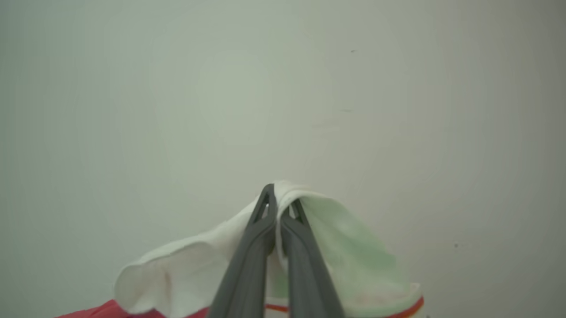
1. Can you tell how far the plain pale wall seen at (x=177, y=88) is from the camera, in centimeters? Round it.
Roughly 43 cm.
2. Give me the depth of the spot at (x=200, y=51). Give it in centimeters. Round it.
42 cm or so.
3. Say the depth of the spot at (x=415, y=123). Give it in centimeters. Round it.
It's about 39 cm away.
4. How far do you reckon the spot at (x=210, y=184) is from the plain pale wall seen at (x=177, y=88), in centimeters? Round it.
It comes to 20 cm.
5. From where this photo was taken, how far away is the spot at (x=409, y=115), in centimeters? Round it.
The camera is 39 cm from the spot at (x=409, y=115).
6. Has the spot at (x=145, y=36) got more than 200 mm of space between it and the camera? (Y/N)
Y
